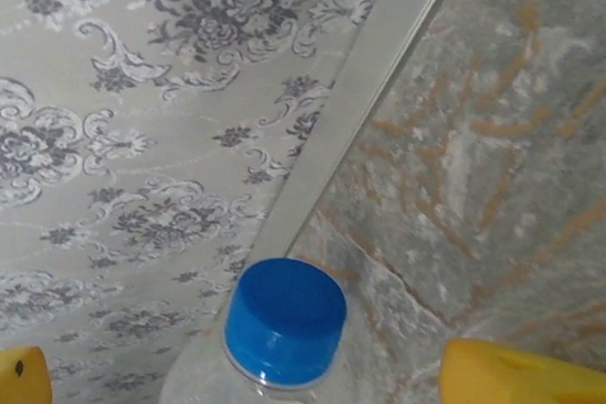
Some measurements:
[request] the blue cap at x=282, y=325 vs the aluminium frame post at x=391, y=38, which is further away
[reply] aluminium frame post
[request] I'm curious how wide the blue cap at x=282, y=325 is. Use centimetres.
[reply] 2.9
